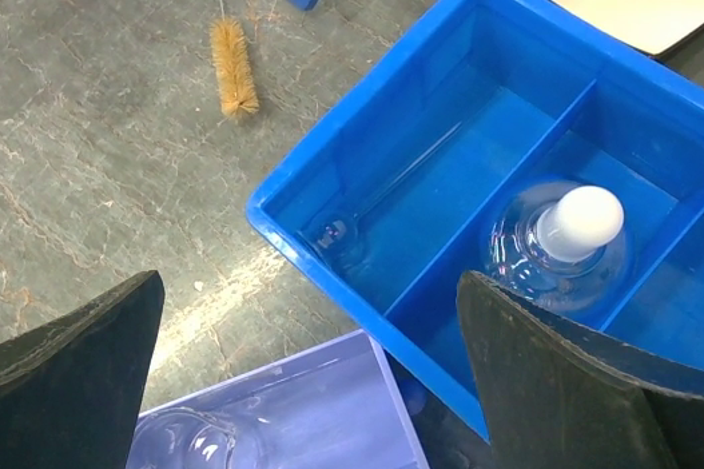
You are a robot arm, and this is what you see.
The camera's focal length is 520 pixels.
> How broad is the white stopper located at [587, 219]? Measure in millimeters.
26 millimeters
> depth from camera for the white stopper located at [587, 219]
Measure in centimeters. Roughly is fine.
22 centimeters
